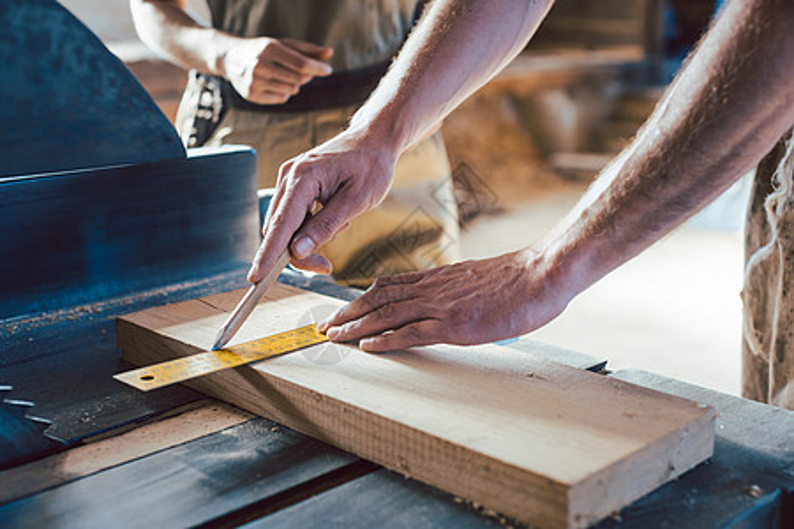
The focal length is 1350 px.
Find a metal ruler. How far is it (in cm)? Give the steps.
Location: (219, 358)
Edges: (117, 379), (322, 334)
Size in the image = √((322 - 117)² + (379 - 334)²) = 210 px
True size ≈ 15.0 cm
Depth = focal length · true size / size in the image = 1350 · 15.0 / 210 = 96.4 cm
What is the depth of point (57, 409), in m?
0.944
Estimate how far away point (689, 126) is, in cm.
90.2
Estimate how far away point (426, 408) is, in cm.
87.6
